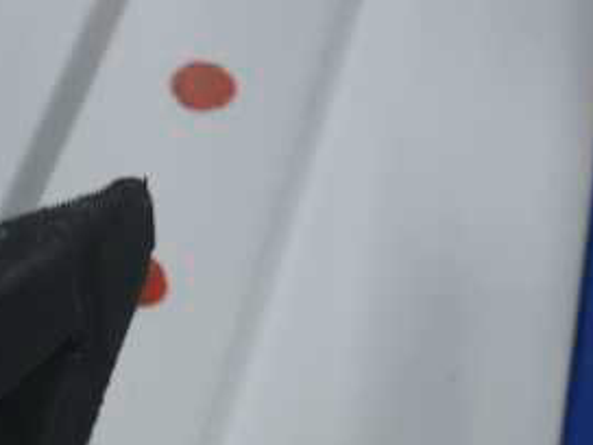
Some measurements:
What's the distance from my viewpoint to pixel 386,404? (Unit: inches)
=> 14.0 inches.
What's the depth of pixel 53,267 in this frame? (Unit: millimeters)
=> I'd estimate 135 millimeters.
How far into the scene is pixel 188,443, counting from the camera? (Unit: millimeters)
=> Estimated at 324 millimeters.
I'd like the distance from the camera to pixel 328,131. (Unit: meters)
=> Looks like 0.400 meters.
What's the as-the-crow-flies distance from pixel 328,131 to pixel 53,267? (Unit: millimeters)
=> ~269 millimeters
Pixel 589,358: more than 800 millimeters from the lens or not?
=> no
